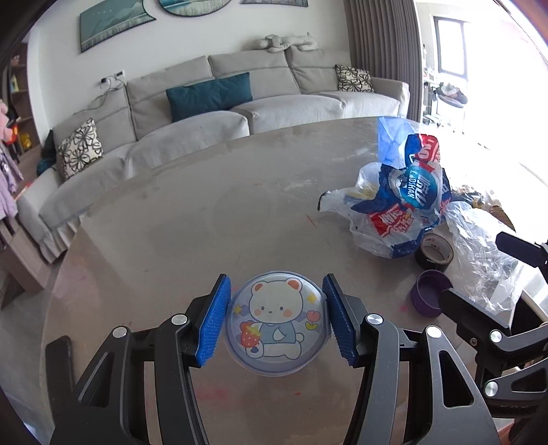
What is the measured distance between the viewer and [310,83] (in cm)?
158.5

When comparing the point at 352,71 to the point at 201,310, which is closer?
the point at 201,310

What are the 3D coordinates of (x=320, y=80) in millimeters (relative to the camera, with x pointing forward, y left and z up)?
(1602, -429, 1411)

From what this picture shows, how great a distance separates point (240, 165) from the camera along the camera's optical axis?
0.43 m

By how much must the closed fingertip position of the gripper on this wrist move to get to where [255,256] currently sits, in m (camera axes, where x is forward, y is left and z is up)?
(0.102, 0.021, 0.005)

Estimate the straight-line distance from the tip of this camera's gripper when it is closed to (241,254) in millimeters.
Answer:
114

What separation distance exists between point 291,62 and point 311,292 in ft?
6.95

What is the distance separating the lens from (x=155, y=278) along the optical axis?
220mm

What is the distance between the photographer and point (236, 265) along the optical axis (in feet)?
0.74

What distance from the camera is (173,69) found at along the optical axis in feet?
3.86

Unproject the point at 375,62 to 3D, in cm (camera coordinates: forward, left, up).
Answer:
(160.8, -113.6, 189.8)

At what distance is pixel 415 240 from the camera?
17.1 cm

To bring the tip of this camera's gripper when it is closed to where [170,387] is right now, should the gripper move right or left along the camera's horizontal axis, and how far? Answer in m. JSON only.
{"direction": "left", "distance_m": 0.029}

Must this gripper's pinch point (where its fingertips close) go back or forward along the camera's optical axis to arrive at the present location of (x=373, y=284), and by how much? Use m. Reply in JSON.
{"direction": "forward", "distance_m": 0.055}

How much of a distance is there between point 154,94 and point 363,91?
72.41 inches

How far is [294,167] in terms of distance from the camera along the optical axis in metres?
0.39

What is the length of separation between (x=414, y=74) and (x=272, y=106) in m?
1.63

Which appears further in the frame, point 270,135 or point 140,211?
point 270,135

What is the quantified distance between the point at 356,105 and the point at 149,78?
1.64m

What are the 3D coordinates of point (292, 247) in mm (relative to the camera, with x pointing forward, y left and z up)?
(237, -20, -20)

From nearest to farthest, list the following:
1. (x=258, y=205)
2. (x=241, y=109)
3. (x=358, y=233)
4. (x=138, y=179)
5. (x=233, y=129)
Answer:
(x=358, y=233), (x=258, y=205), (x=138, y=179), (x=233, y=129), (x=241, y=109)

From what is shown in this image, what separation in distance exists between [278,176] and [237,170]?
9.5cm

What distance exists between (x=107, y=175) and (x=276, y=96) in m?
1.42

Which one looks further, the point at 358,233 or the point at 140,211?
the point at 140,211

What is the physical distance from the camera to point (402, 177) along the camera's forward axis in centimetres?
19.7

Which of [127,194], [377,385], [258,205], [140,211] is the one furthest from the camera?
[127,194]

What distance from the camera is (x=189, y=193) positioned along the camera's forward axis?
366mm
